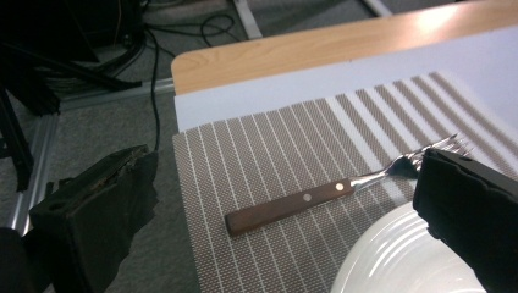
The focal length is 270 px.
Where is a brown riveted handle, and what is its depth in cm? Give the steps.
Location: (251, 217)
Edges: (226, 226), (349, 182)
Apparent size = sqrt((349 - 226)^2 + (226 - 182)^2) = 131 px
True size: about 9.8 cm
Distance = focal length * true size / apparent size = 270 * 9.8 / 131 = 20.2 cm
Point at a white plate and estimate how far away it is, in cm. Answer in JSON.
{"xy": [398, 261], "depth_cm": 15.3}
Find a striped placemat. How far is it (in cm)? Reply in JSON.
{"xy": [254, 158], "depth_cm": 22.3}
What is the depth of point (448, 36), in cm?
35.4
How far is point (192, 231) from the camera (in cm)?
19.0
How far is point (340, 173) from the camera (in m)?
0.216
